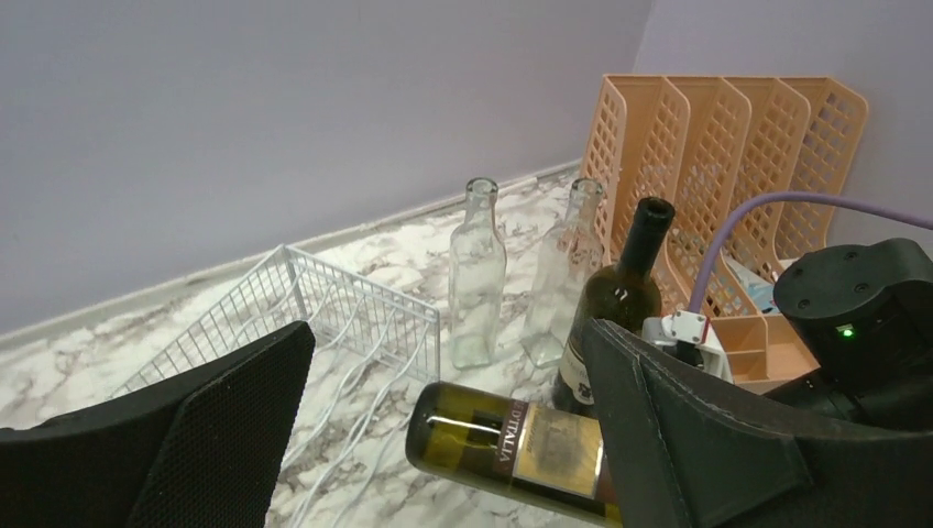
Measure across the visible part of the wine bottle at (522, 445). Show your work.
Actual size ≈ 6.9 cm
Endpoints: (507, 496), (535, 403)
Size in the image = √((535 − 507)² + (496 − 403)²) = 97 px
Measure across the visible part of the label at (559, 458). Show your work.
Actual size ≈ 5.2 cm
Endpoints: (552, 487), (571, 415)
Size in the image = √((571 − 552)² + (487 − 415)²) = 74 px
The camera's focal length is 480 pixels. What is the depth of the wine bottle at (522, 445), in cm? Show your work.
Depth = focal length × actual size / size in the image = 480 × 6.9 / 97 = 34.1 cm
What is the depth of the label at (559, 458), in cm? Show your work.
Depth = focal length × actual size / size in the image = 480 × 5.2 / 74 = 33.7 cm
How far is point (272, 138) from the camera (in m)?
0.63
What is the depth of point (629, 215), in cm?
73.8
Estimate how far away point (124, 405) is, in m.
0.08
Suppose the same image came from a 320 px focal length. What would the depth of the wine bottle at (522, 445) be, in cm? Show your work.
Depth = focal length × actual size / size in the image = 320 × 6.9 / 97 = 22.8 cm
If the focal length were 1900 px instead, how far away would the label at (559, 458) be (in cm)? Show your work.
Depth = focal length × actual size / size in the image = 1900 × 5.2 / 74 = 133.5 cm
